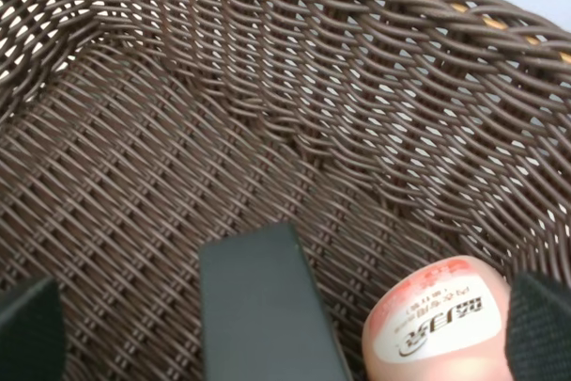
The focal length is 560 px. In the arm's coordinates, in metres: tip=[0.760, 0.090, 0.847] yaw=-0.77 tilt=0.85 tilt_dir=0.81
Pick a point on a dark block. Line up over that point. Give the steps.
Dark block: pixel (267, 325)
Where the gripper would land: (290, 322)
Gap right in the picture ~ -0.006 m
Gap up in the picture ~ 0.000 m
Picture right, in the arm's axes = (cos(yaw), sin(yaw)) = (cos(-0.77), sin(-0.77)) = (0.718, -0.696)
Picture up, in the arm's axes = (-sin(yaw), cos(yaw)) = (0.696, 0.718)
Move = gap right * picture right + gap up * picture up = -0.006 * (0.718, -0.696) + 0.000 * (0.696, 0.718) = (-0.004, 0.004) m
New position = tip + move = (0.760, 0.090) + (-0.004, 0.004) = (0.756, 0.094) m
Length of the move = sqrt((-0.004)**2 + 0.004**2) = 0.006 m
Lined up before the move (within 0.02 m)? 0.006 < 0.02, so yes
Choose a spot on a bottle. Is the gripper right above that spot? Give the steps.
Bottle: pixel (436, 328)
Where the gripper would land: (290, 322)
Gap right in the picture ~ 0.042 m
Gap up in the picture ~ 0.002 m
Picture right, in the arm's axes = (cos(yaw), sin(yaw)) = (cos(-0.77), sin(-0.77)) = (0.718, -0.696)
Picture up, in the arm's axes = (-sin(yaw), cos(yaw)) = (0.696, 0.718)
Move = gap right * picture right + gap up * picture up = 0.042 * (0.718, -0.696) + 0.002 * (0.696, 0.718) = (0.032, -0.028) m
New position = tip + move = (0.760, 0.090) + (0.032, -0.028) = (0.792, 0.062) m
Length of the move = sqrt(0.032**2 + (-0.028)**2) = 0.043 m
Lined up (within 0.02 m)? 0.043 >= 0.02, so no
